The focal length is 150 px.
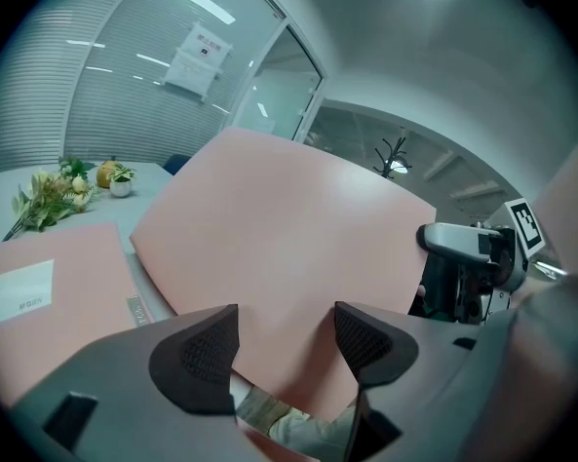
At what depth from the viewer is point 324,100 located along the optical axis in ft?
5.44

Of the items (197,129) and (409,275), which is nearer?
(409,275)

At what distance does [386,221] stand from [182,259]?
0.582ft

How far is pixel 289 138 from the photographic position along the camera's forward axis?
1.75 m

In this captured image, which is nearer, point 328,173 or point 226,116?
point 328,173

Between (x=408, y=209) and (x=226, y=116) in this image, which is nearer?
(x=408, y=209)

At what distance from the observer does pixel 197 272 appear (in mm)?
108

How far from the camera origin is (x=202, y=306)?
11.1 centimetres

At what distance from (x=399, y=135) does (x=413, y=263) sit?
11.741 feet

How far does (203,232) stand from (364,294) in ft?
0.46

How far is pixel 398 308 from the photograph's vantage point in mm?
84

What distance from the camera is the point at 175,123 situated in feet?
2.42

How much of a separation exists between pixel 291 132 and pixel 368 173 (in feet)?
6.62

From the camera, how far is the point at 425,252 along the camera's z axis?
96 mm

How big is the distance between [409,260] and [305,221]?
0.09 m

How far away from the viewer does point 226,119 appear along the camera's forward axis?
994mm

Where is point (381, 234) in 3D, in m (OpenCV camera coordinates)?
(0.073, 0.003, 0.105)

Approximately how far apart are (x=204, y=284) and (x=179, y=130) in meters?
1.25

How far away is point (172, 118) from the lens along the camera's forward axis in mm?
696

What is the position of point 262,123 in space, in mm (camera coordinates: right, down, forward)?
(-337, -1388, 1635)

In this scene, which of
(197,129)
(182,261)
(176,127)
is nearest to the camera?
(182,261)

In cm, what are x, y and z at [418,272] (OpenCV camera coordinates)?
(10.2, 3.2, 9.1)

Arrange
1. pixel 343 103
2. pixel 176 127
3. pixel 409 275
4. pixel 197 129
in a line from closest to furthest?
pixel 409 275 < pixel 176 127 < pixel 197 129 < pixel 343 103
